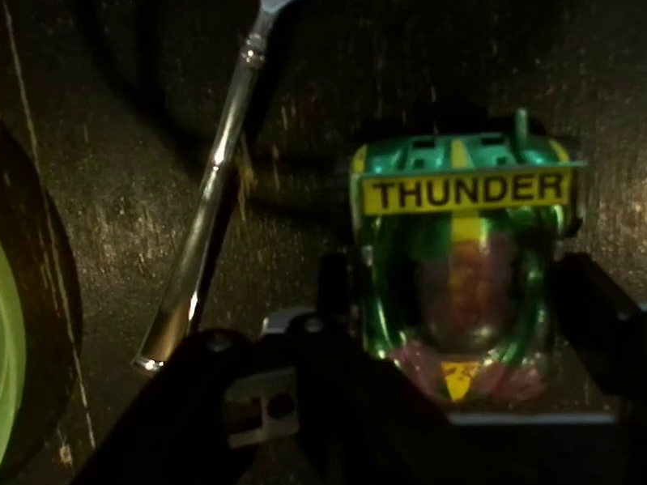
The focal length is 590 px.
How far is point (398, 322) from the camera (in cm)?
15.1
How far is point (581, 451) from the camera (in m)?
0.089
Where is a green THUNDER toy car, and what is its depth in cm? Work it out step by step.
Location: (464, 260)
Opposite edges: (357, 262), (553, 255)
Size in pixels = sqrt((553 - 357)^2 + (262 - 255)^2) = 196 px
Actual size ≈ 4.7 cm
Depth = focal length * actual size / size in pixels = 590 * 4.7 / 196 = 14.1 cm
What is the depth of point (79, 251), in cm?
19.2
